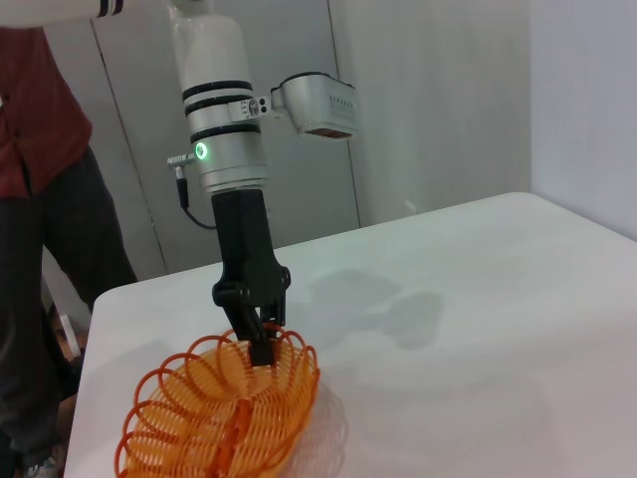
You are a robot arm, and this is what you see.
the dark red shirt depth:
1.14 metres.
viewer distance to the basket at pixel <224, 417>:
0.45 metres.
